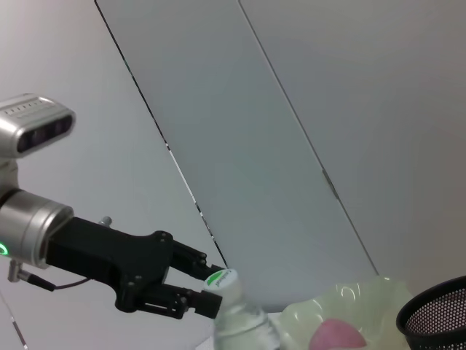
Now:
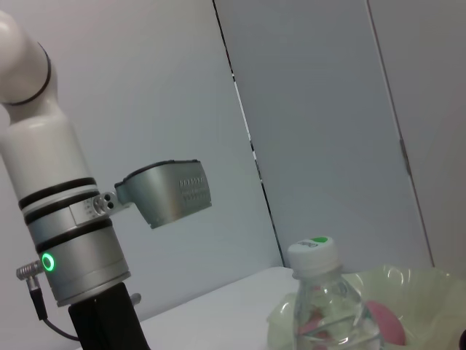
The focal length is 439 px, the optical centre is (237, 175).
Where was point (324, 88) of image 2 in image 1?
[249, 140]
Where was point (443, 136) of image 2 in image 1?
[354, 160]
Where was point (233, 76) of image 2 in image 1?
[167, 145]
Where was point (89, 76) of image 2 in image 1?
[26, 172]
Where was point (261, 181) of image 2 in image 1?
[213, 237]
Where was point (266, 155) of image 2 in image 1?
[212, 211]
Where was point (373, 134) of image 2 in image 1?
[299, 170]
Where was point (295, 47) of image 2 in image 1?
[216, 109]
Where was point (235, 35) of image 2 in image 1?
[161, 109]
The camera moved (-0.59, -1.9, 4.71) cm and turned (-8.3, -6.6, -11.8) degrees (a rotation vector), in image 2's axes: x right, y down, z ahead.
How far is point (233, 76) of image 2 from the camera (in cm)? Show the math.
Same point in image 1: (167, 145)
Lens distortion: small
Without the rotation = (167, 145) rotated by (8.3, 6.6, 11.8) degrees = (231, 72)
Shift in y = 72 - 76 = -4 px, too small to triangulate
Estimated depth ≈ 90.7 cm
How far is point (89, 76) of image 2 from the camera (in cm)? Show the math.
Same point in image 1: (26, 172)
Lens distortion: small
Without the rotation = (26, 172) rotated by (8.3, 6.6, 11.8) degrees = (93, 73)
Shift in x = 93 - 89 = 4 px, too small to triangulate
Estimated depth ≈ 79.9 cm
